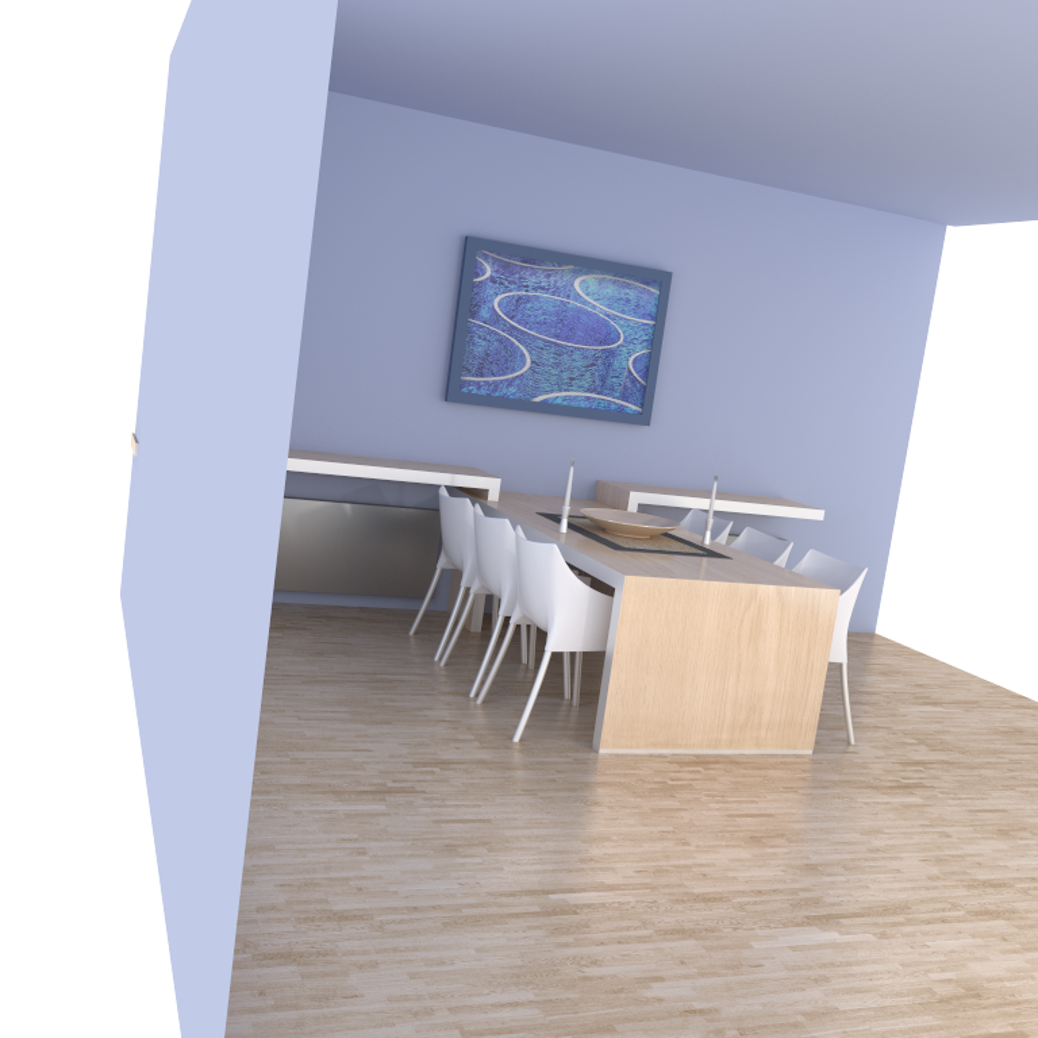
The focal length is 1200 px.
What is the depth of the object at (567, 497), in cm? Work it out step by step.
Edges: (572, 462), (563, 533)
Real size ≈ 33.1 cm
Size in pixels = √((572 − 563)² + (533 − 462)²) = 72 px
Depth = focal length × real size ÷ size in pixels = 1200 × 33.1 ÷ 72 = 551.7 cm
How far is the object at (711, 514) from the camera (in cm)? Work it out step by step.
Edges: (714, 476), (707, 545)
Real size ≈ 33.9 cm
Size in pixels = √((714 − 707)² + (545 − 476)²) = 69 px
Depth = focal length × real size ÷ size in pixels = 1200 × 33.9 ÷ 69 = 589.6 cm
